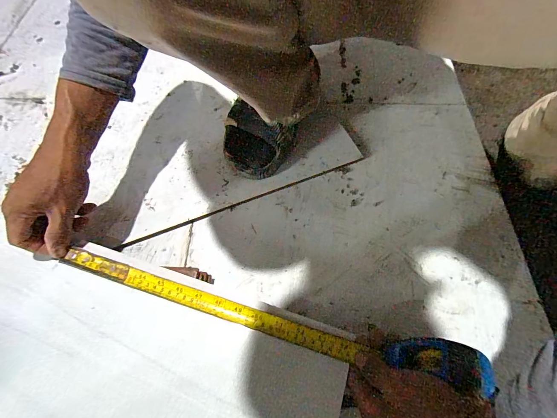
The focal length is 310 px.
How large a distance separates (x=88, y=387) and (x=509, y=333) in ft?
1.69

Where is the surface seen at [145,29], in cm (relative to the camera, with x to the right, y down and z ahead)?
(-8.3, -11.2, 19.1)

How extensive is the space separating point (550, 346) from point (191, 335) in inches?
12.81

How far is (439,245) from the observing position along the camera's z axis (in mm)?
463

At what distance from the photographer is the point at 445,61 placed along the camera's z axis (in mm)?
665

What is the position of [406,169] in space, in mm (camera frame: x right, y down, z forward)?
(221, -69, 527)

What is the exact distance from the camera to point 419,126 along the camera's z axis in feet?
1.90

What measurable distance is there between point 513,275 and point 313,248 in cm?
28.8

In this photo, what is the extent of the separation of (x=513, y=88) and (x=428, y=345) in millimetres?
745

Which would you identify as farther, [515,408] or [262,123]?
[262,123]

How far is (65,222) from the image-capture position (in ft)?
1.22

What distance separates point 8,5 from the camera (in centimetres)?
79.8

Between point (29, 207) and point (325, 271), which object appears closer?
point (29, 207)

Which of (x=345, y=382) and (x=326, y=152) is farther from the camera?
(x=326, y=152)

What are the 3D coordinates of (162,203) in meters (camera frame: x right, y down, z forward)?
(-0.185, -0.008, 0.488)

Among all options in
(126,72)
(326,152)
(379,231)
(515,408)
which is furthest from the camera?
(326,152)

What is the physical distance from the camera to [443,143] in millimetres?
560

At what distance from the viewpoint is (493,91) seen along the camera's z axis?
0.74m

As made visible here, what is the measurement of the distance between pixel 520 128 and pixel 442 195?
0.20 metres

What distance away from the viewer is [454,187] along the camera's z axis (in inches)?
20.04

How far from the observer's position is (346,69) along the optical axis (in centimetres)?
66.0

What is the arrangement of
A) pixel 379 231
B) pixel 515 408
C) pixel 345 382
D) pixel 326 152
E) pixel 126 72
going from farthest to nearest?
pixel 326 152 → pixel 379 231 → pixel 126 72 → pixel 345 382 → pixel 515 408

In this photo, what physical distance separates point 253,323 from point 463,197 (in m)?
0.39
